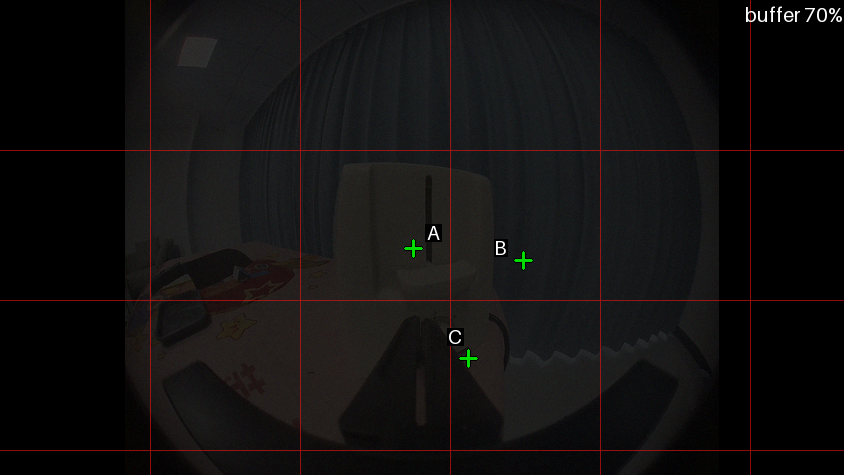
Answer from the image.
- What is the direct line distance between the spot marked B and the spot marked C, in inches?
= 29.9
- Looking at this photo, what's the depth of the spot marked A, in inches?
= 3.9
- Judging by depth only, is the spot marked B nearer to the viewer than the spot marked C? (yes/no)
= No
